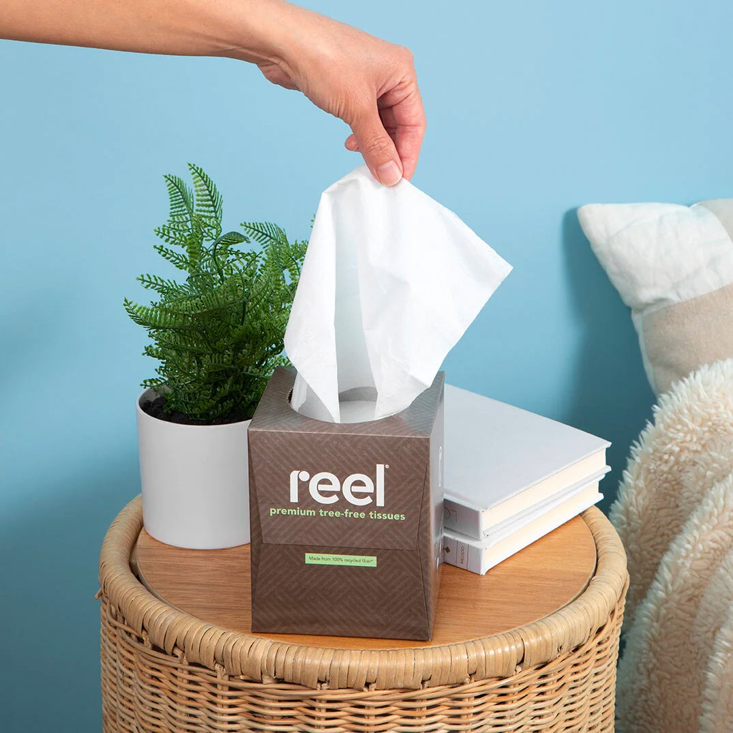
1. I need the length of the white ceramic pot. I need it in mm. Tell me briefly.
Looks like 117 millimetres.
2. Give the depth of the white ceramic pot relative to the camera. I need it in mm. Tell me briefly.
Close to 912 millimetres.
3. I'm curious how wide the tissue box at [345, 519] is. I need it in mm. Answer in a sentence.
I'd say 115 millimetres.
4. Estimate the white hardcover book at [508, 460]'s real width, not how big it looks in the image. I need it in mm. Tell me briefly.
Around 117 millimetres, I'd say.
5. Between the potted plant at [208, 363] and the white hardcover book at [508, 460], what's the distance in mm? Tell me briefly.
Best guess: 227 millimetres.
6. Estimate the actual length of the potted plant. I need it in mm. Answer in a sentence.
I make the potted plant about 249 millimetres.
